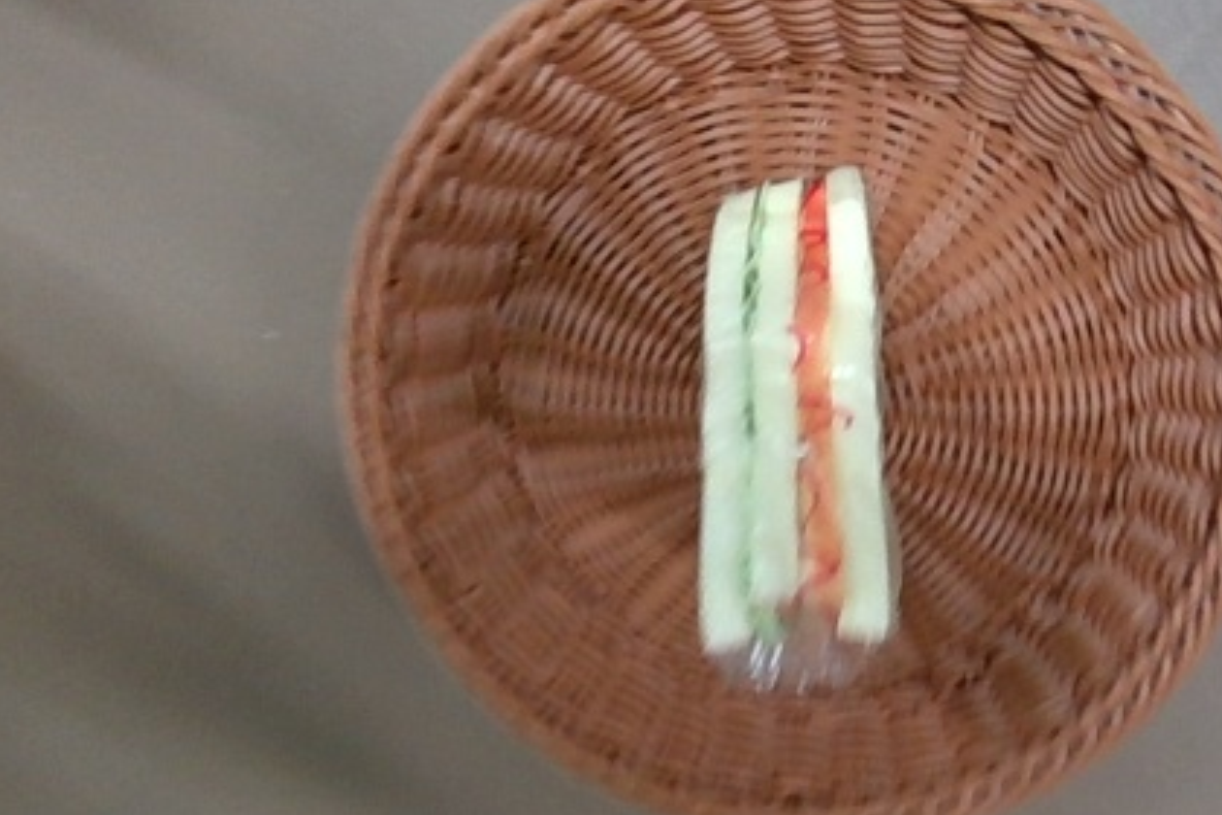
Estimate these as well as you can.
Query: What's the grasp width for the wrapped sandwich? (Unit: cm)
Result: 5.0 centimetres
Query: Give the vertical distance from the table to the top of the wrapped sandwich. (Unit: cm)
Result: 12.7 centimetres
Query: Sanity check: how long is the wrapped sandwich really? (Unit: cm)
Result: 15.4 centimetres
